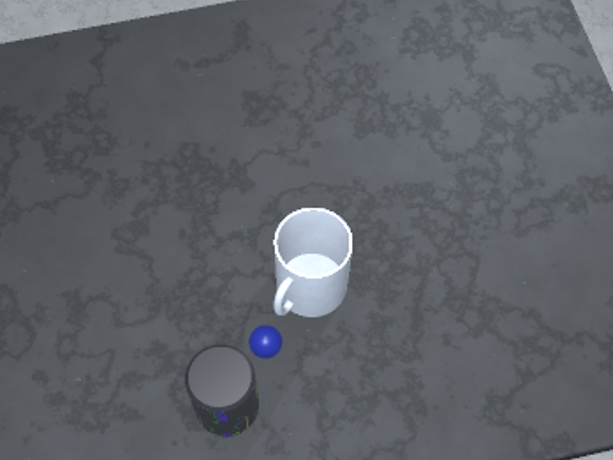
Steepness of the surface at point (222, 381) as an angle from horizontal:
0 deg
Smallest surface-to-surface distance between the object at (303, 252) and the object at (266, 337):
1.5cm
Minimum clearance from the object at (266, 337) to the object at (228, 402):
2.8cm
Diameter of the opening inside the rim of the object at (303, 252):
8.1cm
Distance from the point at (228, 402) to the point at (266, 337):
12.6cm
